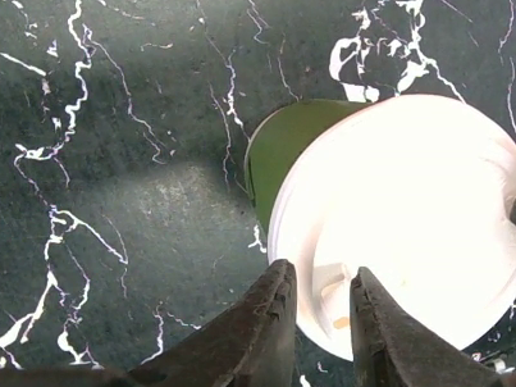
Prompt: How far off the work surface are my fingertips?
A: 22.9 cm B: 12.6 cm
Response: B

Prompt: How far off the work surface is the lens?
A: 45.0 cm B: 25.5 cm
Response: B

